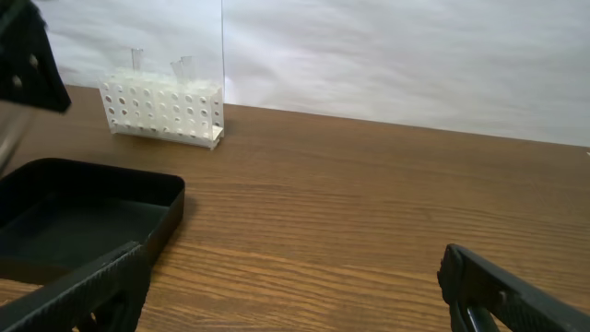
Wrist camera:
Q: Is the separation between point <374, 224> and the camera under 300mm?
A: No
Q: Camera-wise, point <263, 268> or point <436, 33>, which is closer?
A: point <263, 268>
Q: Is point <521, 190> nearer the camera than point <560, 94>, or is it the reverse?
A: point <521, 190>
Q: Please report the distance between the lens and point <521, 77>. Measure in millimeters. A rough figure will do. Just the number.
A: 564
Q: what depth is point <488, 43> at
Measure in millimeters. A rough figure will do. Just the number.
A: 539
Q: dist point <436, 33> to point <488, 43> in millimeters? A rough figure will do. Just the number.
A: 96
